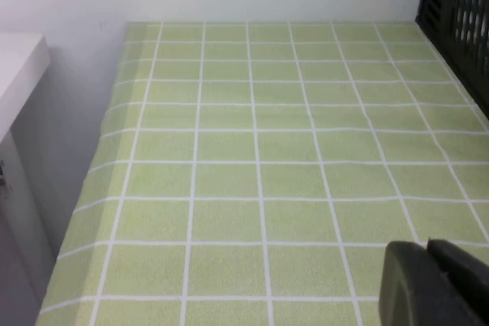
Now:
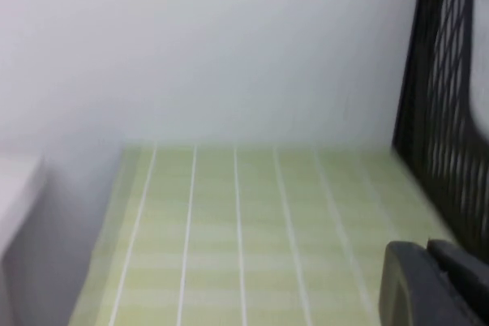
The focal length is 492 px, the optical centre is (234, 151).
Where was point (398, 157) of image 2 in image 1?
[423, 30]
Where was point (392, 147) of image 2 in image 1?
[418, 17]
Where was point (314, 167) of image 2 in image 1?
[331, 42]
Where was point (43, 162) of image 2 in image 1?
[45, 41]
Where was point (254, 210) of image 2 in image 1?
[267, 87]
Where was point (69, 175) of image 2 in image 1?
[73, 56]
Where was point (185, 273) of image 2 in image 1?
[196, 149]
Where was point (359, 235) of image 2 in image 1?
[378, 110]
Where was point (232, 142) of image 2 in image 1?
[243, 17]
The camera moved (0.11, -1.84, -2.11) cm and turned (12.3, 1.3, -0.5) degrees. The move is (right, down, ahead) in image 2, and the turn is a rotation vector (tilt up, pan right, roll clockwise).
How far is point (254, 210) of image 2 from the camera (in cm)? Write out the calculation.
Same point in image 1: (267, 87)
Lens distortion: small
Corrected for the turn = (267, 87) rotated by (-12.3, -1.3, 0.5) degrees = (256, 193)
Shift in y = 193 - 210 = -17 px
Pixels from centre = 193 - 151 = 42 px
Depth = (focal length * move down - pixels from centre * move ahead) / shift = (492 * (-1.84) - 42 * (-2.11)) / (-17) = (-905.28 - (-88.62)) / (-17) = -816.66 / (-17) = 48.0 cm
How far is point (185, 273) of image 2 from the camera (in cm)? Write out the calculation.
Same point in image 1: (196, 149)
Lens distortion: small
Corrected for the turn = (196, 149) rotated by (-12.3, -1.3, 0.5) degrees = (183, 256)
Shift in y = 256 - 273 = -17 px
Pixels from centre = 256 - 151 = 105 px
Depth = (focal length * move down - pixels from centre * move ahead) / shift = (492 * (-1.84) - 105 * (-2.11)) / (-17) = (-905.28 - (-221.55)) / (-17) = -683.73 / (-17) = 40.2 cm
